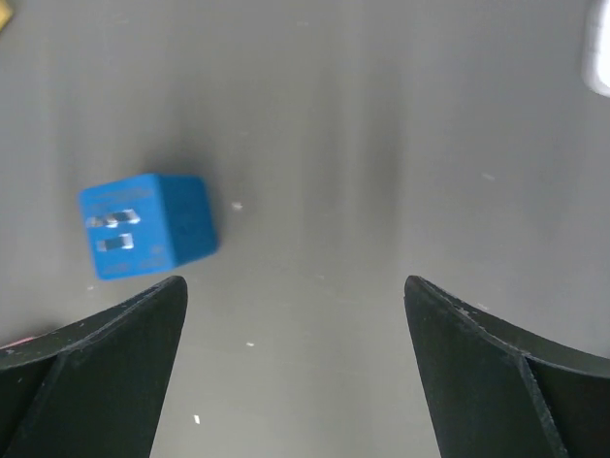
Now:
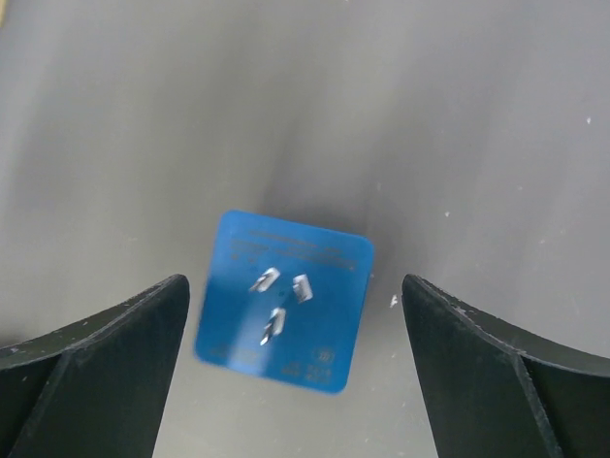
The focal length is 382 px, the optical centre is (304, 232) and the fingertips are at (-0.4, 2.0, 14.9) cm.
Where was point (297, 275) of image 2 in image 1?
[127, 209]
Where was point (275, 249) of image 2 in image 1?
[116, 200]
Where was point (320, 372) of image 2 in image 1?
[157, 260]
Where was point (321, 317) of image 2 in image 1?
[150, 228]
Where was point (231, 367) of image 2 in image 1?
[116, 277]
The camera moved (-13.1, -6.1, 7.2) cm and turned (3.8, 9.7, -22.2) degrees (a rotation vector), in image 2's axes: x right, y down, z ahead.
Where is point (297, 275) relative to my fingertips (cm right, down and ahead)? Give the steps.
Same point in image 1: (127, 209)
Lens distortion: small
Without the rotation = (127, 209) rotated by (-3.8, -9.7, 22.2) degrees = (64, 149)
Shift in x = 64 - 297 = -233 px
Pixels from centre = 64 - 304 = -240 px
Depth = (focal length * move right - pixels from centre * move ahead) / shift = (382 * (-13.1) - (-240) * 7.2) / (-233) = (-5004.2 - (-1728)) / (-233) = -3276.2 / (-233) = 14.1 cm
Right of the camera = (x - centre x) * depth / focal length = (297 - 304) * 14.1 / 382 = -0.3 cm
Down from the camera = (y - centre y) * depth / focal length = (275 - 232) * 14.1 / 382 = 1.6 cm
From the fingertips = (right, down, depth) - fingertips = (-0.3, 1.6, 14.1) - (-0.4, 2.0, 14.9) = (0.1, -0.4, -0.8) cm
Would closing now pinch that exact spot? yes
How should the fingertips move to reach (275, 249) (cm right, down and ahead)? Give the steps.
Same point in image 1: (116, 200)
Lens distortion: small
Without the rotation = (116, 200) rotated by (-3.8, -9.7, 22.2) degrees = (56, 135)
Shift in x = 56 - 275 = -219 px
Pixels from centre = 56 - 304 = -248 px
Depth = (focal length * move right - pixels from centre * move ahead) / shift = (382 * (-13.1) - (-248) * 7.2) / (-219) = (-5004.2 - (-1785.6)) / (-219) = -3218.6 / (-219) = 14.7 cm
Right of the camera = (x - centre x) * depth / focal length = (275 - 304) * 14.7 / 382 = -1.1 cm
Down from the camera = (y - centre y) * depth / focal length = (249 - 232) * 14.7 / 382 = 0.7 cm
From the fingertips = (right, down, depth) - fingertips = (-1.1, 0.7, 14.7) - (-0.4, 2.0, 14.9) = (-0.7, -1.3, -0.2) cm
Would closing now pinch that exact spot? maybe
